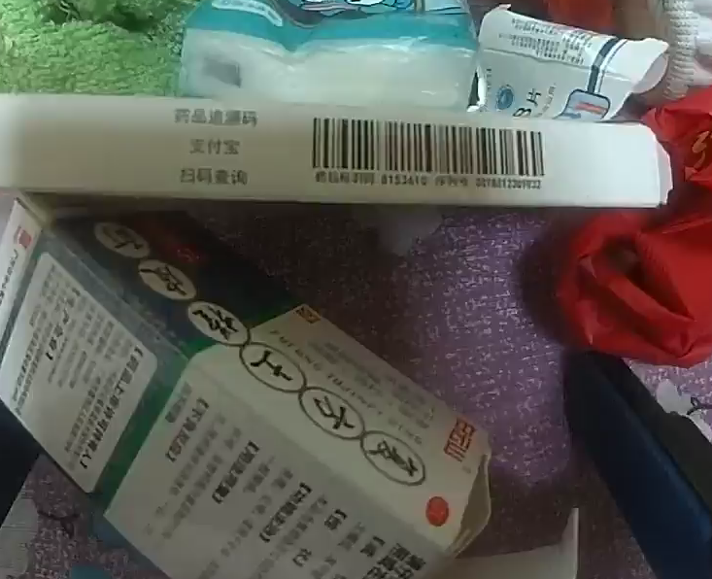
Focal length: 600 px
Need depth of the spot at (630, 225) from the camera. 3.8 in
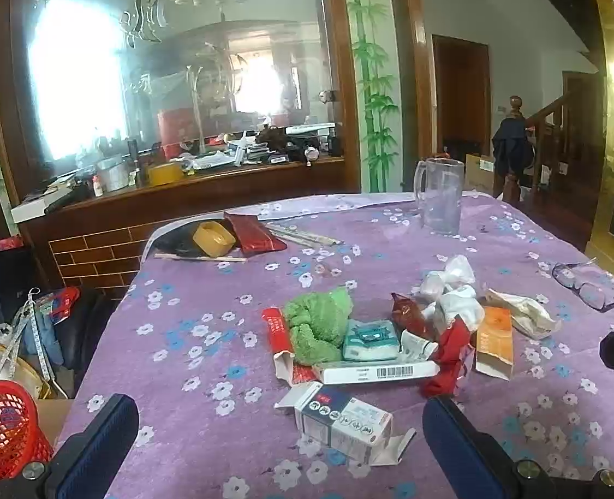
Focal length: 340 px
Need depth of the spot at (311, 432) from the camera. 10.1 in
